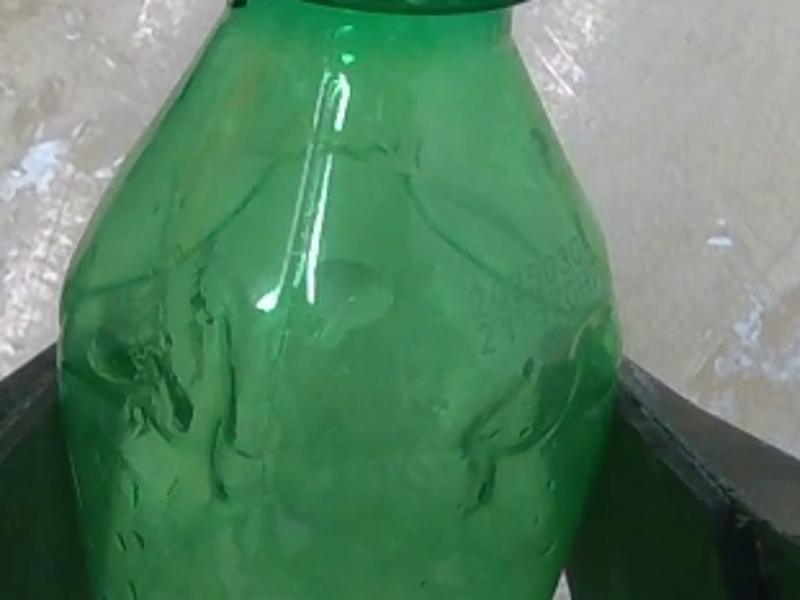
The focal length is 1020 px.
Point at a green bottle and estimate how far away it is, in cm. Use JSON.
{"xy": [343, 346], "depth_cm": 9.1}
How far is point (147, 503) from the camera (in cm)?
10.2
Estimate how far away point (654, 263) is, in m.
0.255
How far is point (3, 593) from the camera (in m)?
0.094
